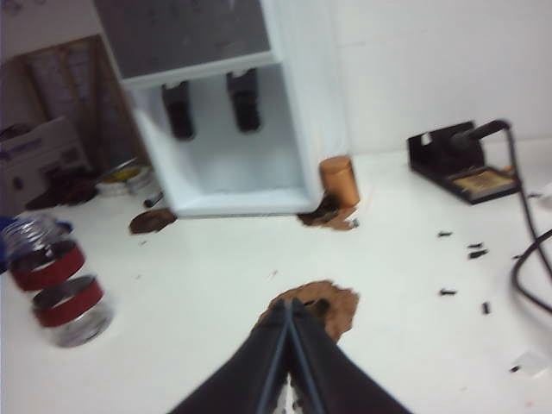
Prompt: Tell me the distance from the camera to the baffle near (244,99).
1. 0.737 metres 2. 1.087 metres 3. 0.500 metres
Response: 3. 0.500 metres

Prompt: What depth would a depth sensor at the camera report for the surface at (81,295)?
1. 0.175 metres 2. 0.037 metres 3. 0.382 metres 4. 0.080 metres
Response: 3. 0.382 metres

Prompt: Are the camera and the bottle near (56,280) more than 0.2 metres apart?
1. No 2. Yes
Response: 2. Yes

